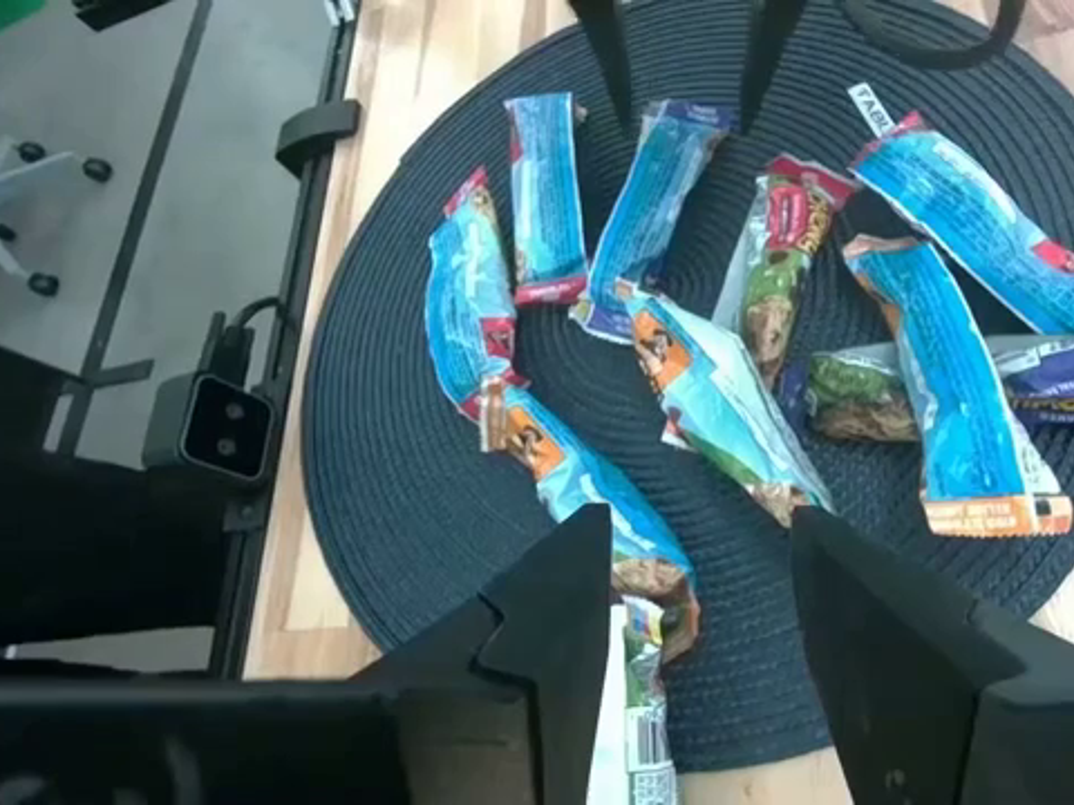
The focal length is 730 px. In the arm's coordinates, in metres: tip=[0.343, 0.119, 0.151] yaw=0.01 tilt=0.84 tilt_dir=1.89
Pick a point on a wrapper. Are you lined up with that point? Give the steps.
Wrapper: at (992, 484)
Where the gripper would land if lowered vertically: (815, 647)
Gap right in the image ≈ 0.058 m
Gap up in the image ≈ 0.038 m
Image right, in the arm's axes = (cos(yaw), sin(yaw)) = (cos(0.01), sin(0.01)) = (1.000, 0.010)
Image up, in the arm's axes = (-sin(yaw), cos(yaw)) = (-0.010, 1.000)
Move = gap right × image right + gap up × image up = 0.058 × (1.000, 0.010) + 0.038 × (-0.010, 1.000) = (0.058, 0.039) m
Target = tip + move = (0.343, 0.119) + (0.058, 0.039) = (0.401, 0.158) m
Length of the move = √(0.058² + 0.039²) = 0.070 m
Lined up (within 0.02 m)? 0.070 ≥ 0.02, so no
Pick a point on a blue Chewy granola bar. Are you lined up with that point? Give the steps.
Blue Chewy granola bar: at (683, 126)
Where the gripper would land if lowered vertically: (815, 647)
Gap right in the image ≈ -0.035 m
Gap up in the image ≈ 0.229 m
Image right, in the arm's axes = (cos(yaw), sin(yaw)) = (cos(0.01), sin(0.01)) = (1.000, 0.010)
Image up, in the arm's axes = (-sin(yaw), cos(yaw)) = (-0.010, 1.000)
Move = gap right × image right + gap up × image up = -0.035 × (1.000, 0.010) + 0.229 × (-0.010, 1.000) = (-0.037, 0.229) m
Target = tip + move = (0.343, 0.119) + (-0.037, 0.229) = (0.306, 0.348) m
Length of the move = √((-0.037)² + 0.229²) = 0.232 m
Lined up (within 0.02 m)? 0.232 ≥ 0.02, so no
